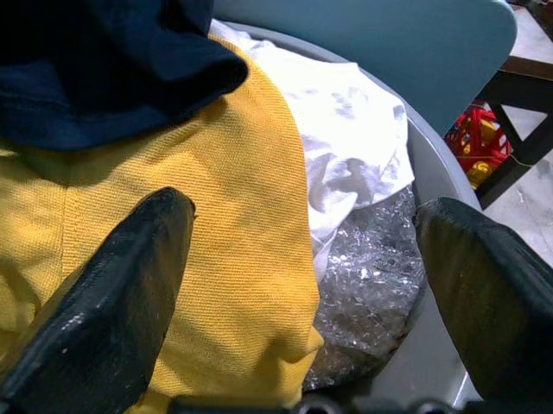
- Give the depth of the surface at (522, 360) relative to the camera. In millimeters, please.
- 62 mm or so.
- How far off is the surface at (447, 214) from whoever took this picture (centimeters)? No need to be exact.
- 9 cm, roughly.
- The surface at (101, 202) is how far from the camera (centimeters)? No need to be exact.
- It's about 11 cm away.
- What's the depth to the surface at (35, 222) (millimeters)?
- Maybe 104 mm.
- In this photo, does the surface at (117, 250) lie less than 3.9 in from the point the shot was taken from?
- yes
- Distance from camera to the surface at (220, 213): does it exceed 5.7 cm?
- yes
